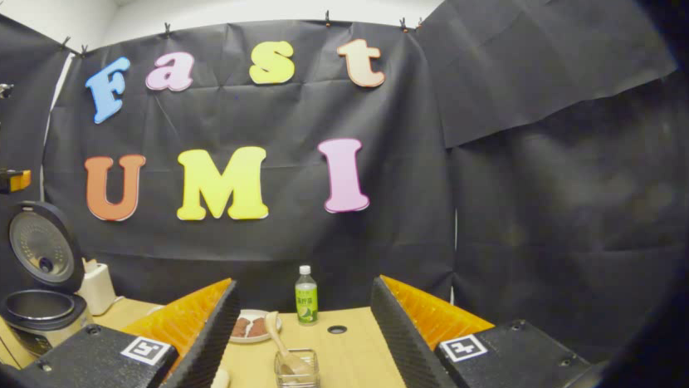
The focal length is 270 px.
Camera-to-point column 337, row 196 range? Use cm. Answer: 95.0 centimeters
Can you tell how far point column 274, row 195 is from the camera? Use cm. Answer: 93.0 centimeters
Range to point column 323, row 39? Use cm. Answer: 102.0 centimeters
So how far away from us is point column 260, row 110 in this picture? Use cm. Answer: 93.5 centimeters
